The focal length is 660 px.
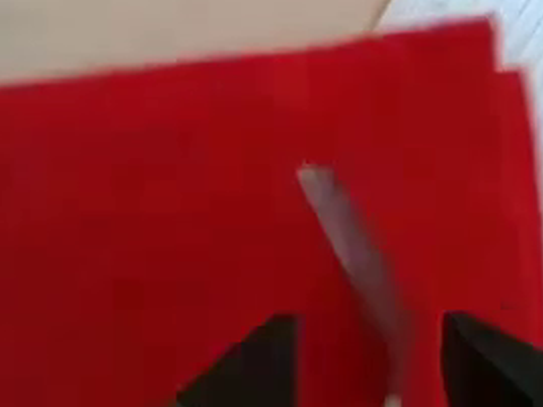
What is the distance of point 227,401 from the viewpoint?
71 millimetres

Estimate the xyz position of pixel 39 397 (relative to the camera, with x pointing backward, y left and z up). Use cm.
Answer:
(-10.7, 3.7, -3.1)

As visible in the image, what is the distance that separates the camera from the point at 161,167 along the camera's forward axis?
11.6 cm

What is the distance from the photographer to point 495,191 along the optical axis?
140mm

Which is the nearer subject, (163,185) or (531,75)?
(163,185)

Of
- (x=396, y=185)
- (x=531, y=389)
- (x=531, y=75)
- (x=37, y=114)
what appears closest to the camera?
(x=531, y=389)

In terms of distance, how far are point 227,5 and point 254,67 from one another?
0.044 ft

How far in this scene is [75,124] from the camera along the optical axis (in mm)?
111

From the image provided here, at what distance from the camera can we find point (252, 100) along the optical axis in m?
0.122

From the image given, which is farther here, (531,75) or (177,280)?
(531,75)

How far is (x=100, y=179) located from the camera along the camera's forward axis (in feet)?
0.366

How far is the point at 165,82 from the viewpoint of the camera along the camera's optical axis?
117 millimetres

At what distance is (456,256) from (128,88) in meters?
0.073

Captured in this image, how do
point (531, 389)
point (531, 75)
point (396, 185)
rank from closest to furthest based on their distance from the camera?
point (531, 389) → point (396, 185) → point (531, 75)

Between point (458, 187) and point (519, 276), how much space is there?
26 mm

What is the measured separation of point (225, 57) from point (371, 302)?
0.055 m

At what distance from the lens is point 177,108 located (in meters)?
0.118

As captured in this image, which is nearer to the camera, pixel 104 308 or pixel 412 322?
pixel 104 308

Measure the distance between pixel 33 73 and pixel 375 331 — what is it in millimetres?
78

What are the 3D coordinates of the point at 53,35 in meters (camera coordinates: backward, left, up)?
(-0.113, 0.036, 0.028)

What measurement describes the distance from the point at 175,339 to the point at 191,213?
22 millimetres

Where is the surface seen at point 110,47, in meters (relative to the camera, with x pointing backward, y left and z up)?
(-0.117, 0.028, 0.027)

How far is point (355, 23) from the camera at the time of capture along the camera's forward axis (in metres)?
0.138
